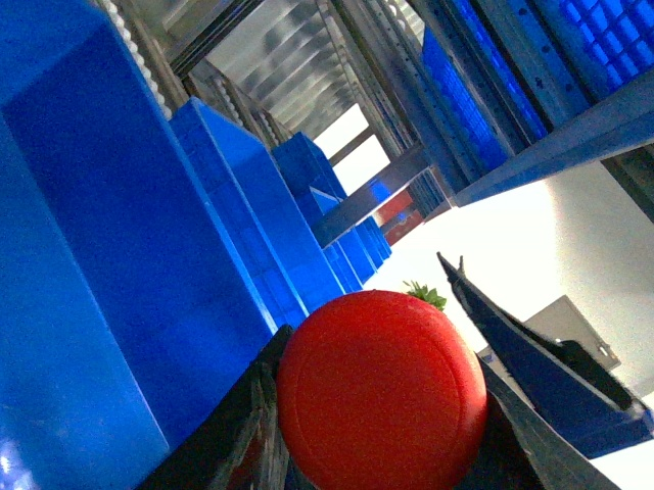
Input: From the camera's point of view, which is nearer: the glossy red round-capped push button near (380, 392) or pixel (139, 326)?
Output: glossy red round-capped push button near (380, 392)
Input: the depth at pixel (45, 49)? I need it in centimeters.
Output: 39.4
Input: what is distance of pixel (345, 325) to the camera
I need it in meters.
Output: 0.074
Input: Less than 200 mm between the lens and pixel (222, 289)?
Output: No.
